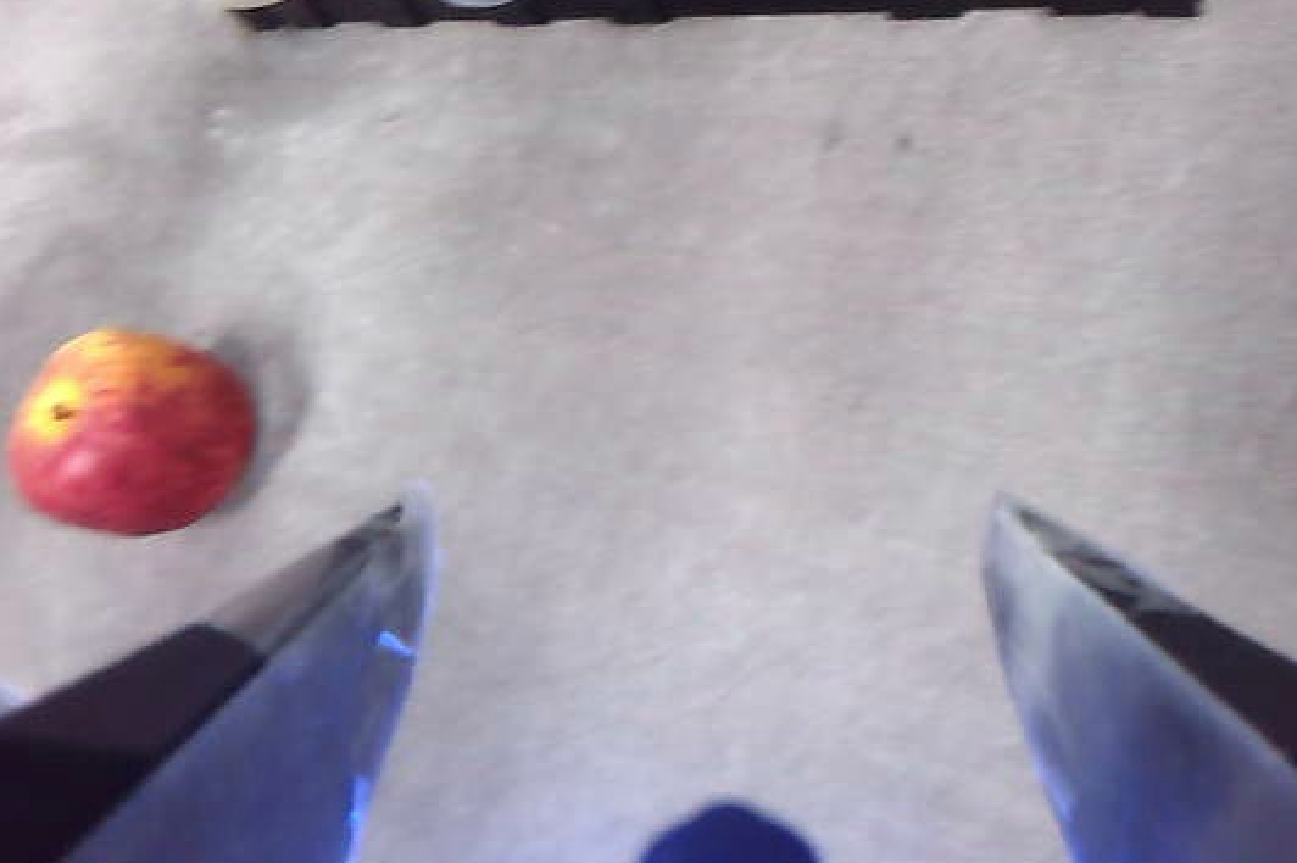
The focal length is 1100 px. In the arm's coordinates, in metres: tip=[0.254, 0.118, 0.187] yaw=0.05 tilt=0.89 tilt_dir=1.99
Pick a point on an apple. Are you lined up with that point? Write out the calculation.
Apple: pixel (132, 435)
Going straight down, the gripper lands at: (989, 685)
Gap right in the image: about -0.269 m
Gap up in the image: about 0.086 m
Image right, in the arm's axes = (cos(yaw), sin(yaw)) = (cos(0.05), sin(0.05)) = (0.999, 0.050)
Image up, in the arm's axes = (-sin(yaw), cos(yaw)) = (-0.050, 0.999)
Move = gap right * image right + gap up * image up = -0.269 * (0.999, 0.050) + 0.086 * (-0.050, 0.999) = (-0.273, 0.072) m
Goal = tip + move = (0.254, 0.118) + (-0.273, 0.072) = (-0.019, 0.190) m
Length of the move = sqrt((-0.273)^2 + 0.072^2) = 0.282 m
Lined up (within 0.02 m)? 0.282 >= 0.02, so no
